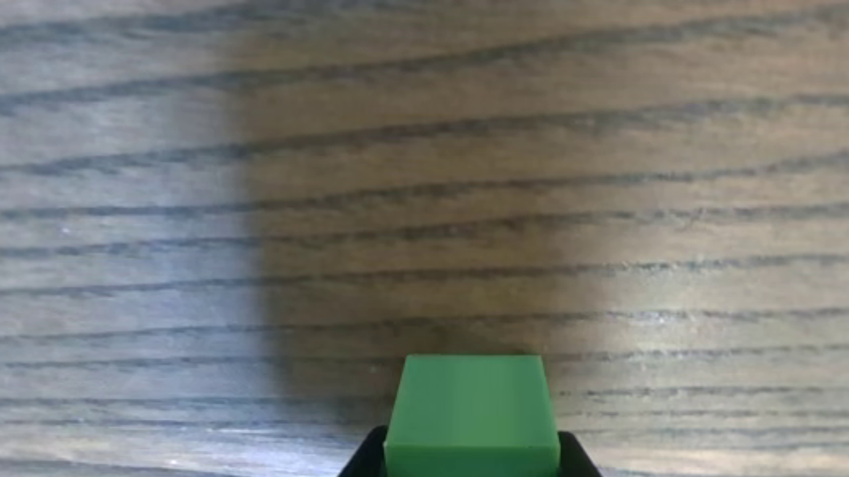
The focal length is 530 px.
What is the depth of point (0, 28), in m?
0.085
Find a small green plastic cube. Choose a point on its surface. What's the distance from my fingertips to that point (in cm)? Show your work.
Where the fingertips would meet: at (470, 461), depth ≈ 9.9 cm
Small green plastic cube: at (473, 432), depth ≈ 8.2 cm
Forward = object depth − fingertip depth = 8.2 − 9.9 = -1.7 cm
Right of the fingertips ≈ 0.0 cm
Down from the fingertips ≈ -1.0 cm
Straight-line distance = √(forward² + right² + down²) = √((-1.7)² + 0.0² + (-1.0)²) = 2.0 cm
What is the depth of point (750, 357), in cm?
10.5
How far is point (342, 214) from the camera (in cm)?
9.5
